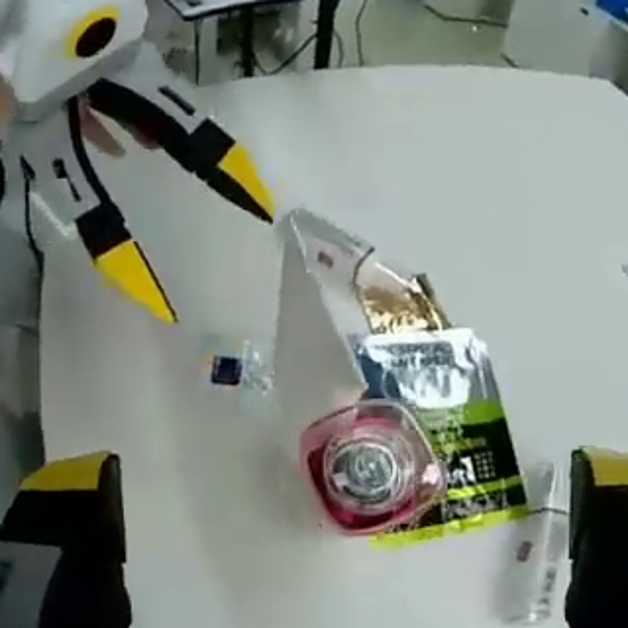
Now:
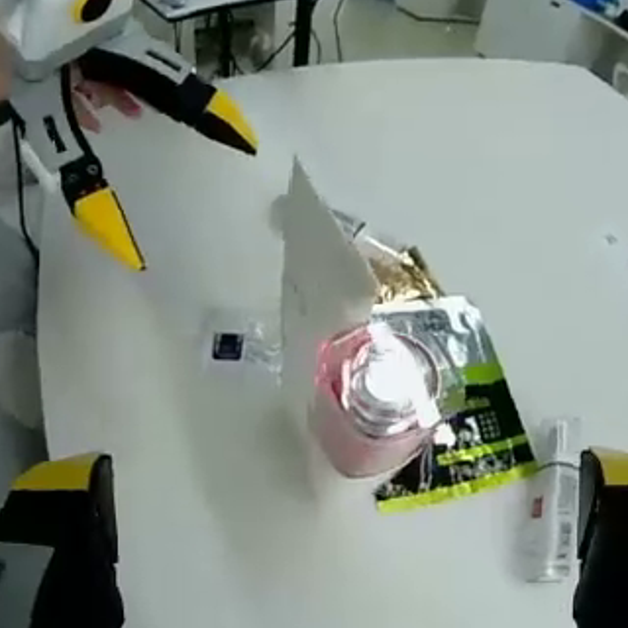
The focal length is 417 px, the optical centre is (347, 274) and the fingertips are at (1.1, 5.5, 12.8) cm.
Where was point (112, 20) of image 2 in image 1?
[119, 49]
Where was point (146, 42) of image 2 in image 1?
[159, 75]
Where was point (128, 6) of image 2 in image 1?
[138, 30]
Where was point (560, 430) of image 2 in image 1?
[555, 475]
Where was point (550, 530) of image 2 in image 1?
[535, 575]
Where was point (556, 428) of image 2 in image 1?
[551, 472]
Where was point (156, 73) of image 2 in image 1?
[167, 117]
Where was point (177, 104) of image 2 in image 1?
[189, 153]
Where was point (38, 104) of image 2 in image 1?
[42, 147]
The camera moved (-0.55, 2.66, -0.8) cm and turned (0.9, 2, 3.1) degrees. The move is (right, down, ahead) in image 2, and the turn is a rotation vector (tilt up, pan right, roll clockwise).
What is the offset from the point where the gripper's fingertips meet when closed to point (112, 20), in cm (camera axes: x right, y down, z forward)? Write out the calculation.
In image 1: (119, 49)
Lens distortion: too large to triangulate
Depth ≈ 17.7 cm
Right of the camera ≈ -13.4 cm
Down from the camera ≈ -14.5 cm
Offset = (right, down, depth) - fingertips = (-13.4, -14.5, 17.7) - (1.1, 5.5, 12.8) = (-14.5, -20.0, 4.9) cm
Between the fingers? no
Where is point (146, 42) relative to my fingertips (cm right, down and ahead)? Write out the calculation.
In image 1: (159, 75)
Lens distortion: too large to triangulate
Depth ≈ 20.6 cm
Right of the camera ≈ -12.4 cm
Down from the camera ≈ -14.3 cm
Offset = (right, down, depth) - fingertips = (-12.4, -14.3, 20.6) - (1.1, 5.5, 12.8) = (-13.5, -19.8, 7.8) cm
Between the fingers? no
